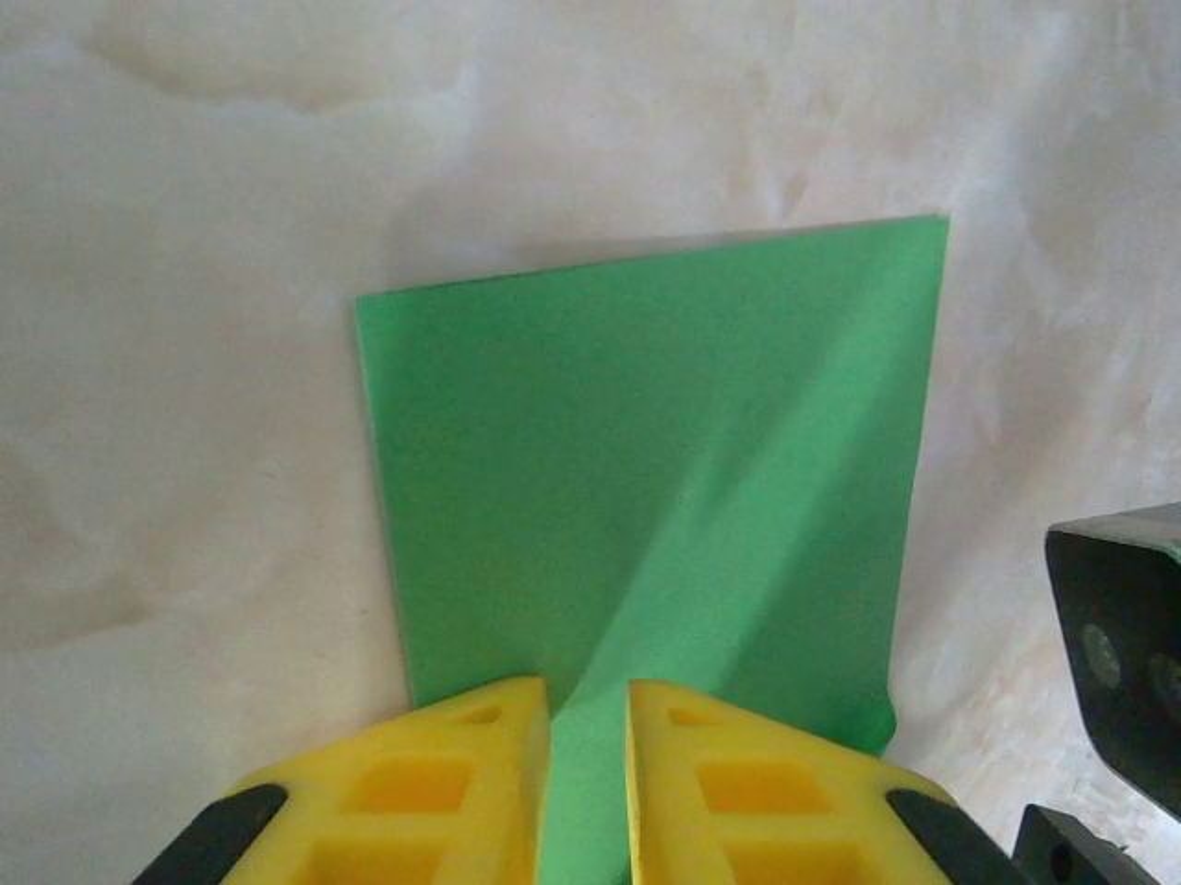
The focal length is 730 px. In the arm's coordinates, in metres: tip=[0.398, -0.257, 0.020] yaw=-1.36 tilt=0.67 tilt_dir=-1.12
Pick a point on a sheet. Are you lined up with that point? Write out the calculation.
Sheet: at (644, 424)
Spot straight below the gripper: (567, 699)
Error right in the picture: about 0.011 m
Error up in the picture: about 0.037 m
Picture right, in the arm's axes = (cos(yaw), sin(yaw)) = (cos(-1.36), sin(-1.36)) = (0.209, -0.978)
Picture up, in the arm's axes = (-sin(yaw), cos(yaw)) = (0.978, 0.209)
Move = error right * picture right + error up * picture up = 0.011 * (0.209, -0.978) + 0.037 * (0.978, 0.209) = (0.038, -0.003) m
New position = tip + move = (0.398, -0.257) + (0.038, -0.003) = (0.436, -0.260) m
Distance to move = sqrt(0.038^2 + (-0.003)^2) = 0.038 m
Lined up (within 0.02 m)? 0.038 >= 0.02, so no
